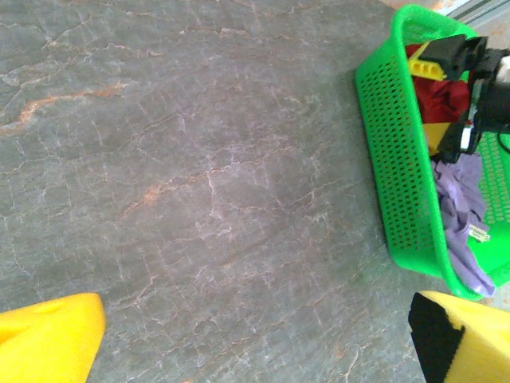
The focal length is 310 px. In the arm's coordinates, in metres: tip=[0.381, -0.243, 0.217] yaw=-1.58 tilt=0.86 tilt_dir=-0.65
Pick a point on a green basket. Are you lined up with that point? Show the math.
Green basket: pixel (406, 189)
Spot straight below the gripper: (119, 276)
Offset right in the picture ~ 0.317 m
Offset up in the picture ~ 0.095 m
Picture right, in the arm's axes = (cos(yaw), sin(yaw)) = (cos(-1.58), sin(-1.58)) = (-0.009, -1.000)
Picture up, in the arm's axes = (-sin(yaw), cos(yaw)) = (1.000, -0.009)
Move = offset right * picture right + offset up * picture up = 0.317 * (-0.009, -1.000) + 0.095 * (1.000, -0.009) = (0.092, -0.318) m
Target = tip + move = (0.381, -0.243) + (0.092, -0.318) = (0.473, -0.561) m
Length of the move = sqrt(0.092**2 + (-0.318)**2) = 0.331 m
Lined up (within 0.02 m)? 0.331 >= 0.02, so no
